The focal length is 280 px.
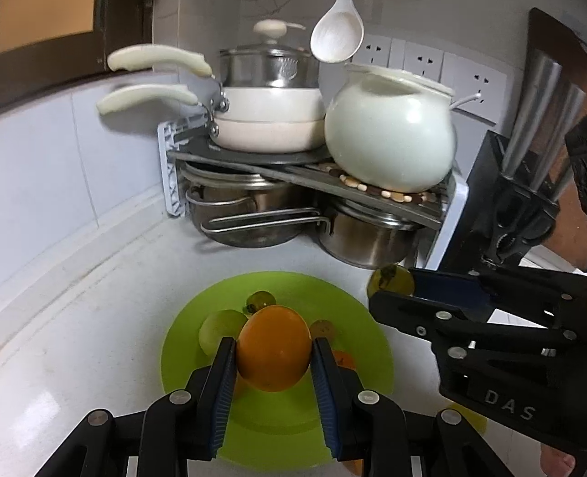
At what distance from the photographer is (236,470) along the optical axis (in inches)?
6.32

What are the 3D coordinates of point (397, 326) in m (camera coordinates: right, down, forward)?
(0.053, 0.043, 0.129)

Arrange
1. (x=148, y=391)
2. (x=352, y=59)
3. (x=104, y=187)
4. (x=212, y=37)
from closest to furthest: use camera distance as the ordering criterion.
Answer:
1. (x=148, y=391)
2. (x=104, y=187)
3. (x=212, y=37)
4. (x=352, y=59)

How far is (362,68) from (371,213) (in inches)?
6.79

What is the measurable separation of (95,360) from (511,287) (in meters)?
0.357

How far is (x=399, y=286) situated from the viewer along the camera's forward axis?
5.97 inches

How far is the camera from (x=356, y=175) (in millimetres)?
296

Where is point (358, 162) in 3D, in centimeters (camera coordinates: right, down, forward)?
(6.8, -8.0, 27.9)

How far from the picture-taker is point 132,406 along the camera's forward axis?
0.622 ft

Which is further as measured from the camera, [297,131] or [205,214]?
[205,214]

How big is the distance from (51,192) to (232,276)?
0.884 feet

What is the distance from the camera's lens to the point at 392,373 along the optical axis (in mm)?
231

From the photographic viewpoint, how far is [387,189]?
0.295m

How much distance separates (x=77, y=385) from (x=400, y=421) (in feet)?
0.959

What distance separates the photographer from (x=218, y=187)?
33.1 cm

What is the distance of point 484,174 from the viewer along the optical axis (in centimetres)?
26.6

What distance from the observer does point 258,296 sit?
28.7cm

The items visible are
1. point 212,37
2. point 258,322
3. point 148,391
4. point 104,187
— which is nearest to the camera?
point 258,322

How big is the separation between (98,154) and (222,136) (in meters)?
0.174

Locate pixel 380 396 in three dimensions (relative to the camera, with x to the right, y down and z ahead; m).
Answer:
(0.027, 0.046, 0.072)

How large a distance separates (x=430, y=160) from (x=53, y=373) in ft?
1.490

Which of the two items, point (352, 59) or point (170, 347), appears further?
point (352, 59)

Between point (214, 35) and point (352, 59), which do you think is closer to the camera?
point (214, 35)
